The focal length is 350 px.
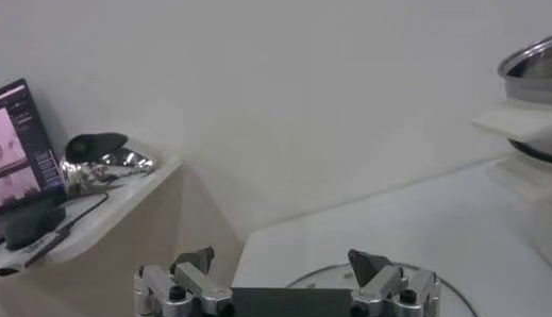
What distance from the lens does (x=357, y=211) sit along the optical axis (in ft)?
2.18

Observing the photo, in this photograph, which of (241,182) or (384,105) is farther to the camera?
(241,182)

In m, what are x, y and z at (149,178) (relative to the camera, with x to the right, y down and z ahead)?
(-0.227, 0.035, 0.621)

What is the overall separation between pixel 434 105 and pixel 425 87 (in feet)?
0.12

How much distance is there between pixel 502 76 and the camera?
0.35 meters

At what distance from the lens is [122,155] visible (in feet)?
2.19

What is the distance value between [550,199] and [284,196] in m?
0.48

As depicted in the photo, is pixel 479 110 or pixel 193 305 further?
pixel 479 110

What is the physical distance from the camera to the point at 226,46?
0.66m

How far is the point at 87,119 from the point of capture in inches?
28.64

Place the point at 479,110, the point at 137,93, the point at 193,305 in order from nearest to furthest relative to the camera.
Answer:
the point at 193,305 → the point at 479,110 → the point at 137,93

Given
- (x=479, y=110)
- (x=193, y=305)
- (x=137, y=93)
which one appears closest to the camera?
(x=193, y=305)

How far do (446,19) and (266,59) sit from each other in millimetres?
314

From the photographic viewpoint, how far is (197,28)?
0.65 metres

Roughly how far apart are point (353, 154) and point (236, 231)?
0.978ft

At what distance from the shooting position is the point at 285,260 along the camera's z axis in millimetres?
596

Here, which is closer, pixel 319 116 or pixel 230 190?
pixel 319 116

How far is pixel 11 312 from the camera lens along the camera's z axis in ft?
2.97

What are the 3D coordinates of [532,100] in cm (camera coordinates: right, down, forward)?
(22.0, -4.9, 30.6)

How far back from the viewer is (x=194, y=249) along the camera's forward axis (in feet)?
2.58

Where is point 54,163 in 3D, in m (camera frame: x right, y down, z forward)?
(-0.451, 0.010, 0.700)

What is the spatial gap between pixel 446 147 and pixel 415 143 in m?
0.06

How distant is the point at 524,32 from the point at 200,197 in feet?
2.18
